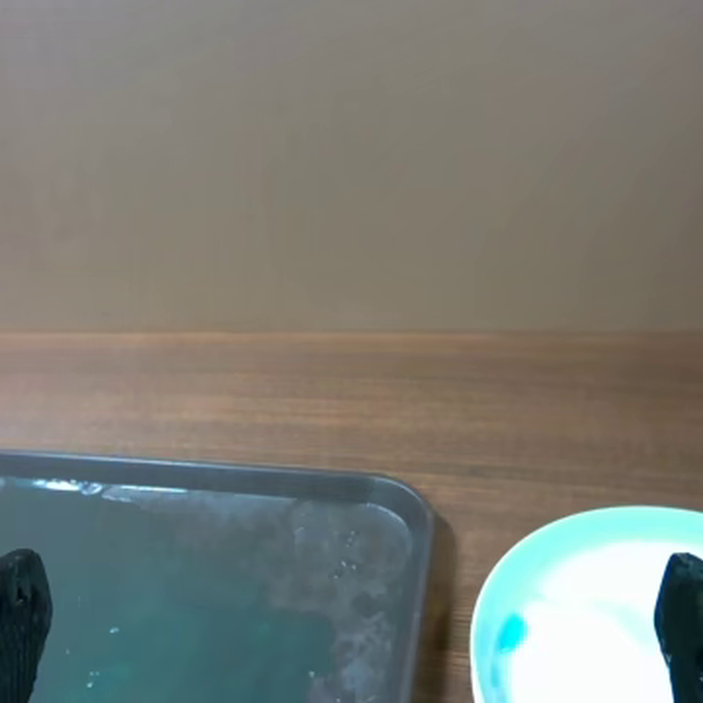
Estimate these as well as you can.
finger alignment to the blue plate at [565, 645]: Right: 3.7 in, then down: 6.6 in.
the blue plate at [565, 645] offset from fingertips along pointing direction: 5.2 in.
